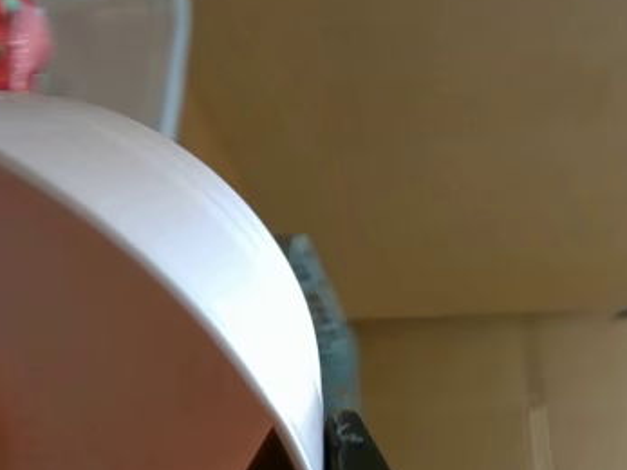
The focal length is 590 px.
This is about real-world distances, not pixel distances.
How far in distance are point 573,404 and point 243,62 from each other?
0.964 m

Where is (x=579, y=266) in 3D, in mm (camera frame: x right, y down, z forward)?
(461, 55, 1014)

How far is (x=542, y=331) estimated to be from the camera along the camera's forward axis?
1.243m

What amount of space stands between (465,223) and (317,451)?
84.9 cm

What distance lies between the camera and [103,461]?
4.90 inches

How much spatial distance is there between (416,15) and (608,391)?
949 millimetres

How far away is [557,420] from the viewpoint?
1161 mm

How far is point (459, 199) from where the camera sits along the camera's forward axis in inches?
32.70

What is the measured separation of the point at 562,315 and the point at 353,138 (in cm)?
77.4

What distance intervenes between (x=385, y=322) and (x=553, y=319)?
358 millimetres

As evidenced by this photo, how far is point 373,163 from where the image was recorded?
764mm

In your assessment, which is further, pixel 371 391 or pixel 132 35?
pixel 371 391

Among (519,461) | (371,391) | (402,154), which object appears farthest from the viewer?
(371,391)

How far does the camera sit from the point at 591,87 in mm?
619

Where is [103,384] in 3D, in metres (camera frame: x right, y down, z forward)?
(-0.043, 0.030, 0.120)

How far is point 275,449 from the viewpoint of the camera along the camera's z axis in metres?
0.076

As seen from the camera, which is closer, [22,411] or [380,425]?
[22,411]

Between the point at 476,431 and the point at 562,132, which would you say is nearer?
the point at 562,132

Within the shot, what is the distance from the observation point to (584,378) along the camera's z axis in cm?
118.8

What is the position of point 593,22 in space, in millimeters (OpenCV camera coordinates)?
(263, -199, 543)

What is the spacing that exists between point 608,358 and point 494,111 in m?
0.777

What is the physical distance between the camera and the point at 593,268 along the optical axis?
102.0 cm

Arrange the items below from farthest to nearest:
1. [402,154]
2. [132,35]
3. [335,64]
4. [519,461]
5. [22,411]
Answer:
[519,461]
[402,154]
[335,64]
[132,35]
[22,411]
